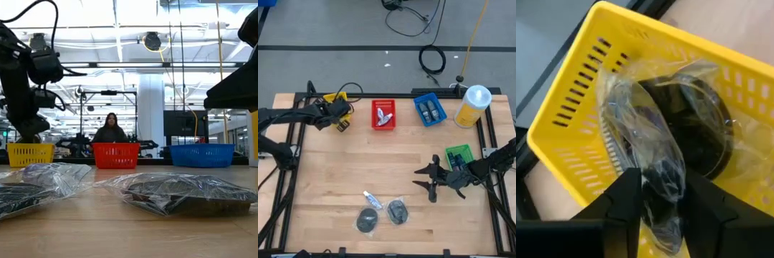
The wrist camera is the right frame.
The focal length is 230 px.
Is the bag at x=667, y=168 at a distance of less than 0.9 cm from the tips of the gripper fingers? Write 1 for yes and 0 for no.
0
